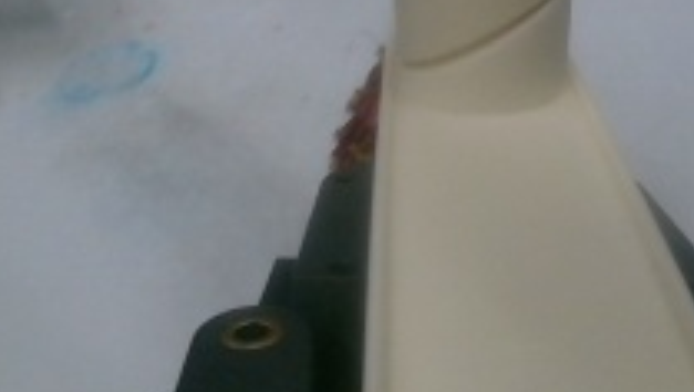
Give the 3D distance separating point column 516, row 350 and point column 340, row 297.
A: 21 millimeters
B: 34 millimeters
A
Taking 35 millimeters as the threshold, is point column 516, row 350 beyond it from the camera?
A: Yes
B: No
A
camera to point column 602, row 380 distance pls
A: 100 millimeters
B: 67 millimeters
B
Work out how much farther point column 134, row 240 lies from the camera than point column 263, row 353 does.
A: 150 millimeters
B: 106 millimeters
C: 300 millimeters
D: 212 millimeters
D
